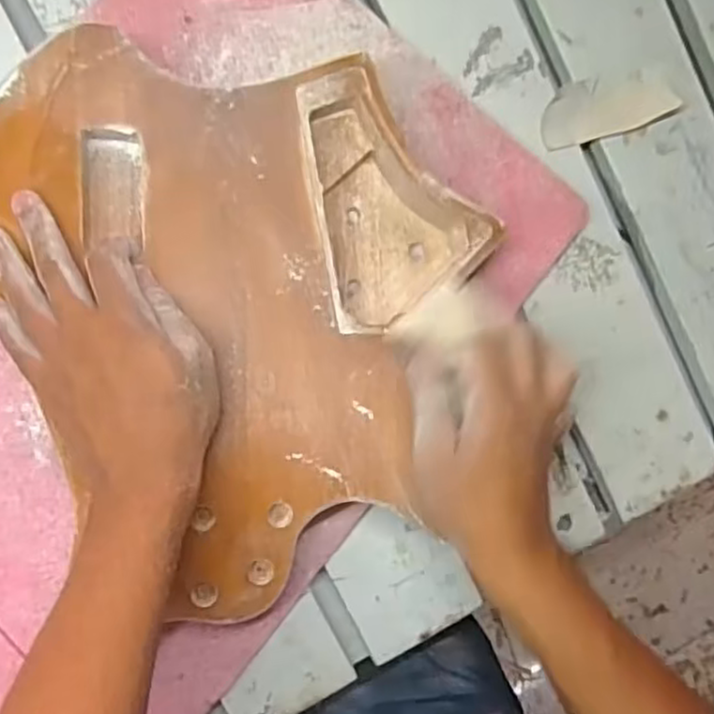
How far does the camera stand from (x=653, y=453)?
52.4 cm

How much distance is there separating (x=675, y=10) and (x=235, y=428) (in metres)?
0.43

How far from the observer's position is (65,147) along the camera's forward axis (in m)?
0.41

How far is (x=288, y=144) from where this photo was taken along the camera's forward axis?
0.43 m

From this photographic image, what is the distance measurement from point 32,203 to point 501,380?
276 mm

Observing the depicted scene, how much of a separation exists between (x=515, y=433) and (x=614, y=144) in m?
0.26

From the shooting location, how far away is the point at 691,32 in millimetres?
542

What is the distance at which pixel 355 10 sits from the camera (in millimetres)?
487

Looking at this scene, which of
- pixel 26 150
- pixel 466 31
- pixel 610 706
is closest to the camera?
pixel 610 706

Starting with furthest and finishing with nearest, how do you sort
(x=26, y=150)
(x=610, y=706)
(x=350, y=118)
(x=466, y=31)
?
(x=466, y=31), (x=350, y=118), (x=26, y=150), (x=610, y=706)

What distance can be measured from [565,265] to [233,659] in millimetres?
355

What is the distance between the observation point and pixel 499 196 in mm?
499

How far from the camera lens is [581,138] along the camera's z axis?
0.52 metres

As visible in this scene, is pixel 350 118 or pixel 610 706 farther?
pixel 350 118

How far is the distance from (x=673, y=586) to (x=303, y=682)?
114.4 cm

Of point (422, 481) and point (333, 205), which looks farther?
point (333, 205)

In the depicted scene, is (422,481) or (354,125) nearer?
(422,481)

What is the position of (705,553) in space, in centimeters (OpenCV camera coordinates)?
(68.1, 38.9, 139.2)

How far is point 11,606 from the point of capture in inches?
16.99

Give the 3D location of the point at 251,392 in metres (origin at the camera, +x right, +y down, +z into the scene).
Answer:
(-0.063, 0.022, 0.421)

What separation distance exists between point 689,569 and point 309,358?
4.091 ft

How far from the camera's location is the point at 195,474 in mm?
375

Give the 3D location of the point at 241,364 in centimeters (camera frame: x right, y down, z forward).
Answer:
(-6.9, 0.6, 42.1)
